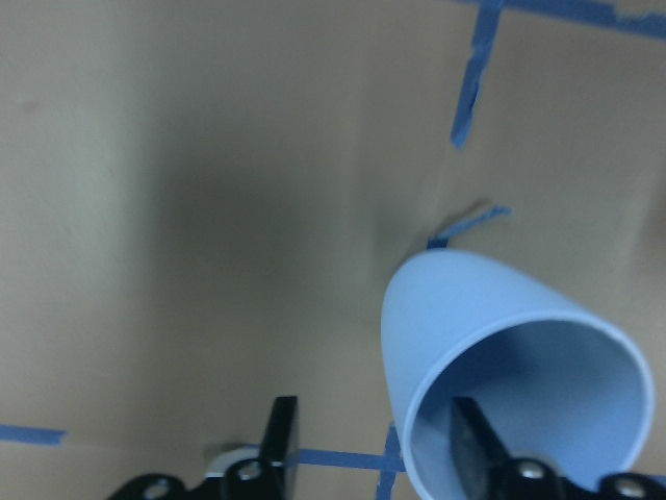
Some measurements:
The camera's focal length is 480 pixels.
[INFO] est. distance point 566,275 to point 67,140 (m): 0.25
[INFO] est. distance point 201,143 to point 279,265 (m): 0.07
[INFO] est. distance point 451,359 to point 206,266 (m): 0.14
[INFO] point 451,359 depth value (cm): 14
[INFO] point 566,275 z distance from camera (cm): 25
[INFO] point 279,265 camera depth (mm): 238
